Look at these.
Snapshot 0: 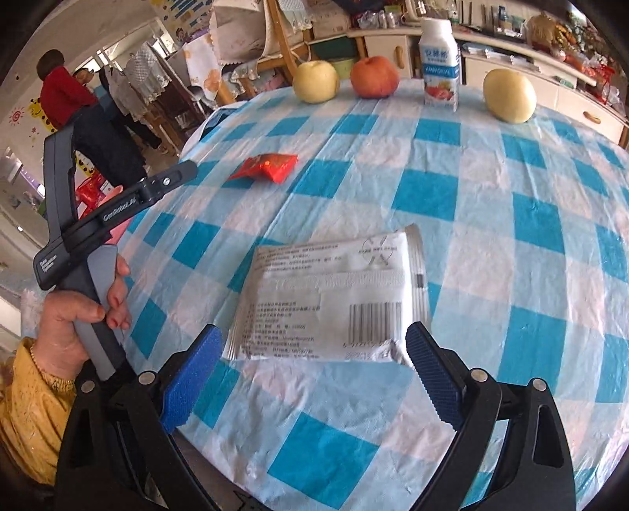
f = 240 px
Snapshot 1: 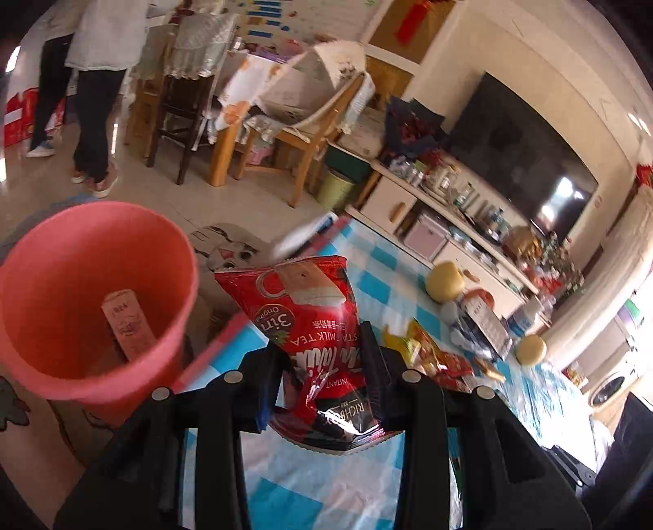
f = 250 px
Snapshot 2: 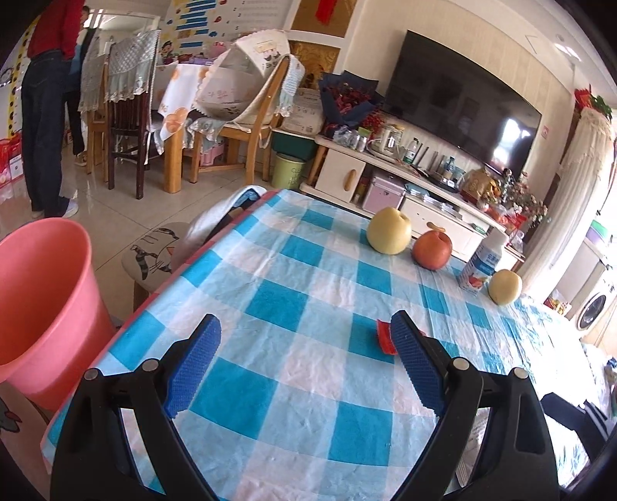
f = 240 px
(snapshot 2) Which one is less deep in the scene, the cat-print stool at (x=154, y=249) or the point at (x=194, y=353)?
The point at (x=194, y=353)
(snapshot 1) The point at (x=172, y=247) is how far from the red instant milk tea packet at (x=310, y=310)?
Approximately 190 millimetres
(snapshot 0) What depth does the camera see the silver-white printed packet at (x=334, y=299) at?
Approximately 148 millimetres
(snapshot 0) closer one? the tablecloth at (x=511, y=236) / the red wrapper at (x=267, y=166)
The tablecloth
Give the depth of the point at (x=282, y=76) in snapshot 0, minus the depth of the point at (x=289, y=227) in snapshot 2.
1209 millimetres
